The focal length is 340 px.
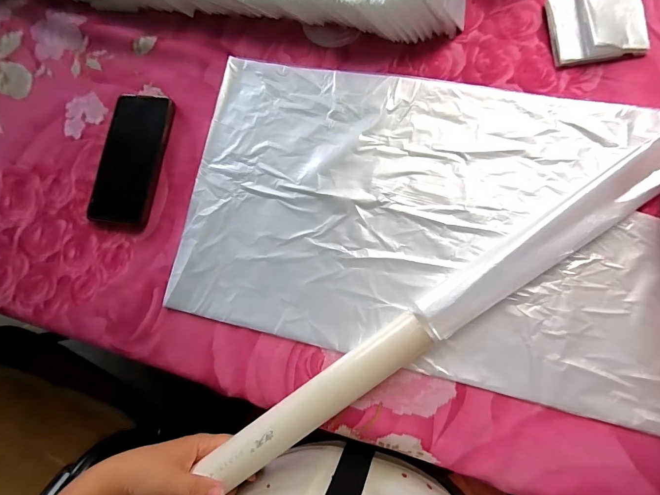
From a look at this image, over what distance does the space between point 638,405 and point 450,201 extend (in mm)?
249

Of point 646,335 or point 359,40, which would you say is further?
point 359,40

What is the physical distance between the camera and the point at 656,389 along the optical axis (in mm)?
275

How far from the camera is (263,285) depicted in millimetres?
368

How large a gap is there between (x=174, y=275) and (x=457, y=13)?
0.43 meters

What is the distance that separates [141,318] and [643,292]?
514 millimetres

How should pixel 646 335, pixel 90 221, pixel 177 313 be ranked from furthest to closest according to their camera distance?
pixel 90 221, pixel 177 313, pixel 646 335

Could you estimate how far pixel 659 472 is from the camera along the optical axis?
26.7 centimetres

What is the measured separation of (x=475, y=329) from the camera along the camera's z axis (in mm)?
315

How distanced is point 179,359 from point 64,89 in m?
0.38

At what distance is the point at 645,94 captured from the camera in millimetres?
324

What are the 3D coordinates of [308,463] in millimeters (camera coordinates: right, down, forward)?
(-21, 224, 342)

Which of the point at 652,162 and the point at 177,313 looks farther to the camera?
the point at 177,313

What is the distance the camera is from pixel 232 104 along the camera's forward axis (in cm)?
41.6

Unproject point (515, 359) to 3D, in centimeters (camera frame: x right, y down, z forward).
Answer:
(17.7, 10.7, 30.4)

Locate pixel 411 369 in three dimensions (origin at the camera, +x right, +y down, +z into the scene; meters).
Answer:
(0.082, 0.122, 0.326)

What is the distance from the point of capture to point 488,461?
299mm

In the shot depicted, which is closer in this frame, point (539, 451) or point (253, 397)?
point (539, 451)

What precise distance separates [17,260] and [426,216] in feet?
1.60

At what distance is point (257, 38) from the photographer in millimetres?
430

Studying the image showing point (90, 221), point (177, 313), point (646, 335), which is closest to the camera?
point (646, 335)

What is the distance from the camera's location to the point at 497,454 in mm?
297

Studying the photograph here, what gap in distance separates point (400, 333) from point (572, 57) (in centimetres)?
33.5
